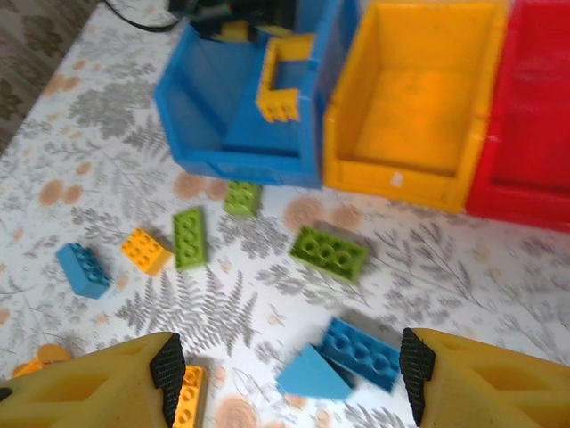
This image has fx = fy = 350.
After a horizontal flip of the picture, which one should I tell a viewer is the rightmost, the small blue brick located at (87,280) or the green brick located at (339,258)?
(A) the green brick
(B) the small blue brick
B
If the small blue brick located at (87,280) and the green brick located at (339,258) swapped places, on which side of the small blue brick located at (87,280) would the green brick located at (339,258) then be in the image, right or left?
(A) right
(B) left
B
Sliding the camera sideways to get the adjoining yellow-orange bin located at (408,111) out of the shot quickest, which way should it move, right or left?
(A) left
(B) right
A
